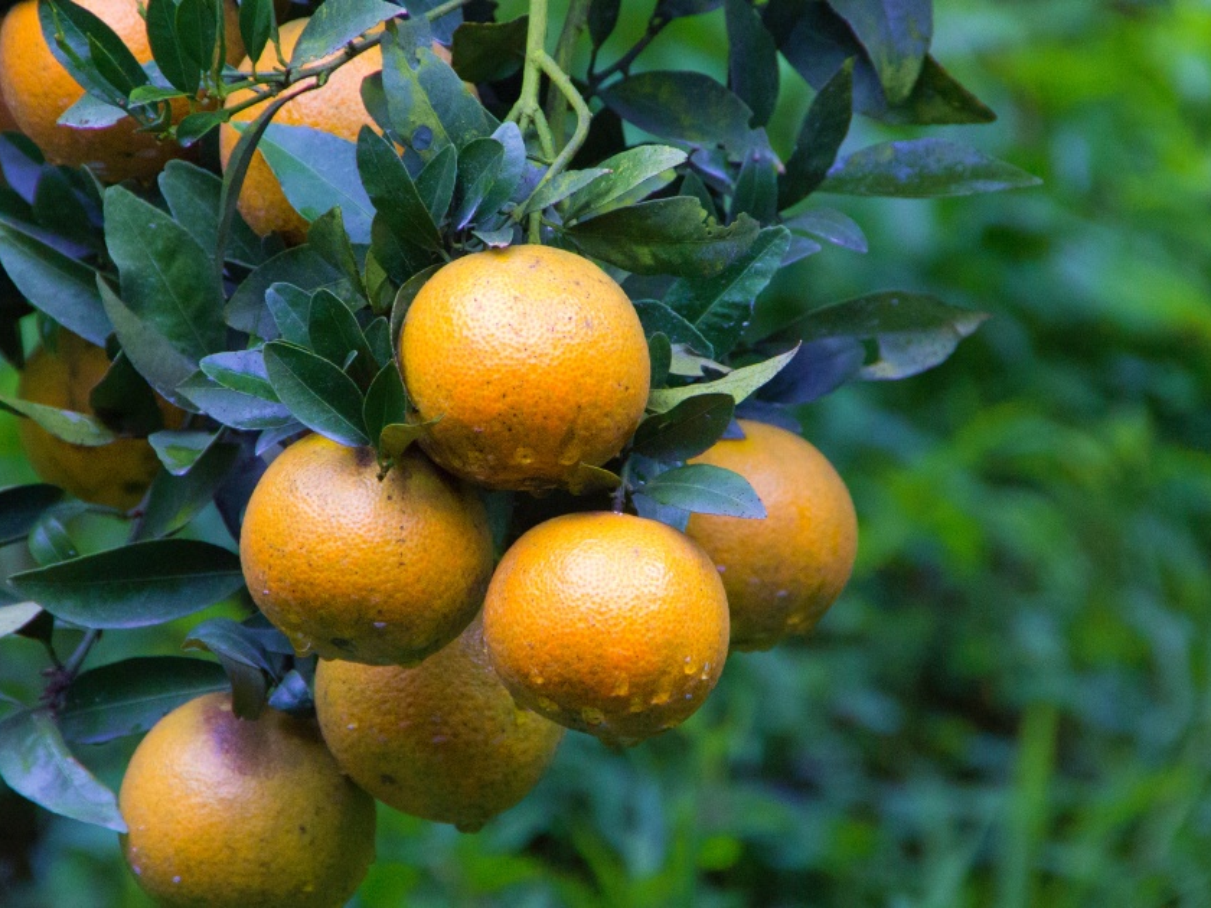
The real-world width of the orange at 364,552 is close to 6.2 cm.
